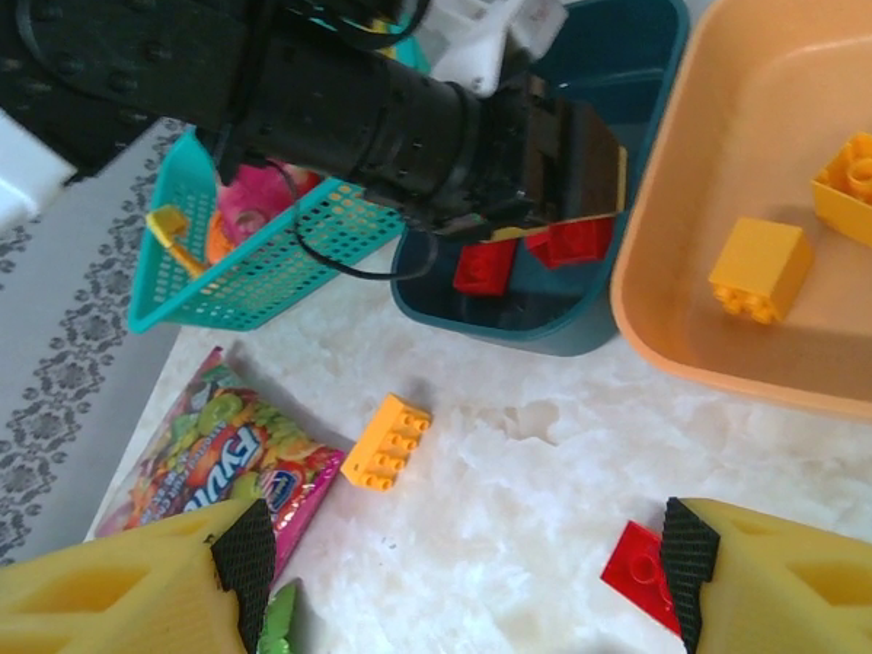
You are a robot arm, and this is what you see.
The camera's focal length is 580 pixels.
Give me the fingertip distance to the candy bag at 233,458. Give it in m.
0.408 m
To reach the flat red lego at 636,567, how far do I go left or right, up or down, forward or back? Give it in m.
0.081 m to the right, then 0.154 m down, then 0.121 m forward
